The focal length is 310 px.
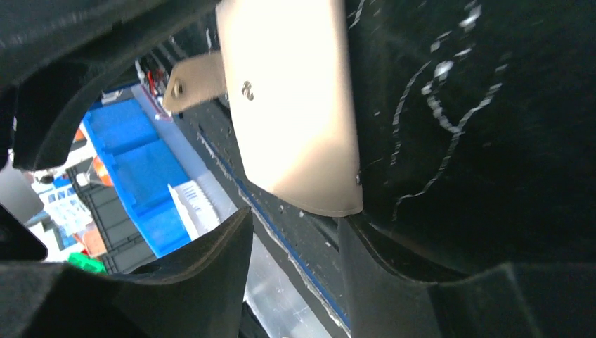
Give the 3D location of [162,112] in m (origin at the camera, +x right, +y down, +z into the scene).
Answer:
(-0.208, -0.091, 0.461)

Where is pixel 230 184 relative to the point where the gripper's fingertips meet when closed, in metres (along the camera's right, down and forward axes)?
(-0.069, -0.007, 0.168)

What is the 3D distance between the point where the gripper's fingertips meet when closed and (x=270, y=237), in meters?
0.141

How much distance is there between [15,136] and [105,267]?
240.4 cm

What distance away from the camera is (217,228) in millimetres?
109

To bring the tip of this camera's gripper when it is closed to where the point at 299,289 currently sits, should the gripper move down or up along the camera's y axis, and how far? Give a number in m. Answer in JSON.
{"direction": "down", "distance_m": 0.090}

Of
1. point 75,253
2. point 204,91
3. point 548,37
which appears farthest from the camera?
point 75,253

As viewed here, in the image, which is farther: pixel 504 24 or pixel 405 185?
pixel 405 185

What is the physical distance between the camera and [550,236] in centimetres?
7.6

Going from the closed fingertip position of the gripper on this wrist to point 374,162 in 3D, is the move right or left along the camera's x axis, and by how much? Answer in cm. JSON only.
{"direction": "right", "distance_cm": 3.2}

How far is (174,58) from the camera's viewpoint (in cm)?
28.0

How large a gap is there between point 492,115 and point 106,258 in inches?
99.82

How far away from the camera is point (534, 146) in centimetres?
7.0

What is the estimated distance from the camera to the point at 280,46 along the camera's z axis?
0.364ft

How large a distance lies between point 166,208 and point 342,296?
0.412m

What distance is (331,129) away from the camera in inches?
4.45

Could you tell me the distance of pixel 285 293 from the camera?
34.1cm

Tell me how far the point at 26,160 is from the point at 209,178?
0.889ft

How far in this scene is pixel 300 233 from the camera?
22.9 centimetres

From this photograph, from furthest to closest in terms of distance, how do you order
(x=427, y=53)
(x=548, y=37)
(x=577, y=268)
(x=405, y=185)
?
1. (x=405, y=185)
2. (x=427, y=53)
3. (x=548, y=37)
4. (x=577, y=268)

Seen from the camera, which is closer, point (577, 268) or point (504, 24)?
point (577, 268)

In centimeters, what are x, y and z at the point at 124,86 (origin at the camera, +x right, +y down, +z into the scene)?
(-21.1, -10.3, 36.6)

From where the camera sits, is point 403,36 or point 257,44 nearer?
point 403,36

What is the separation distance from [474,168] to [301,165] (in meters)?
0.066

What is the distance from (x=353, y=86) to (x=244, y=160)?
77 mm

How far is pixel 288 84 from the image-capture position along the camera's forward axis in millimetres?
116

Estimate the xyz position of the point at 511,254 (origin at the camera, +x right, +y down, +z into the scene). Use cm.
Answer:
(6.2, 2.4, 8.8)
